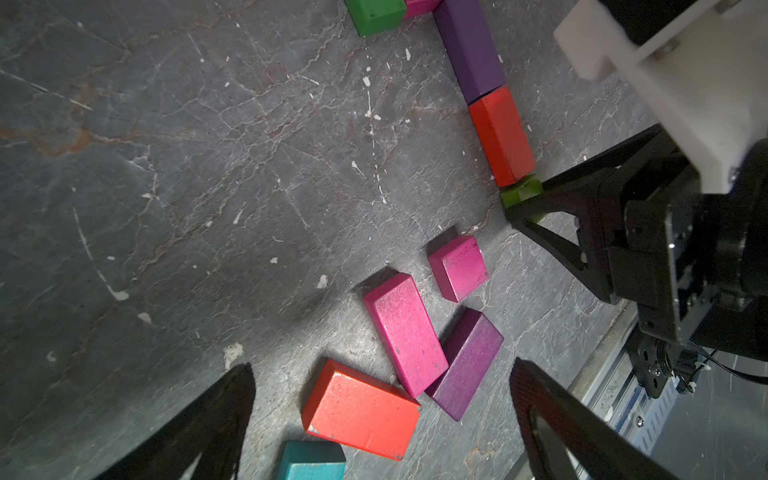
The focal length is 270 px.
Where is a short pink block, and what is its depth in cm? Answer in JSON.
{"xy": [457, 262], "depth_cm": 16.9}
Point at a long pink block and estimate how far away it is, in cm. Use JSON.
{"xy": [393, 302], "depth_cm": 15.0}
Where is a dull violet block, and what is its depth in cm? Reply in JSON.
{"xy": [473, 345], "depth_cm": 17.5}
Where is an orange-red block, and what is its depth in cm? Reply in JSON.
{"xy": [358, 412], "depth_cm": 14.0}
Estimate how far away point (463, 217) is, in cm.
19.2
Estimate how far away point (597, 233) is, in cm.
13.0
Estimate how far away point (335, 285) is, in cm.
15.1
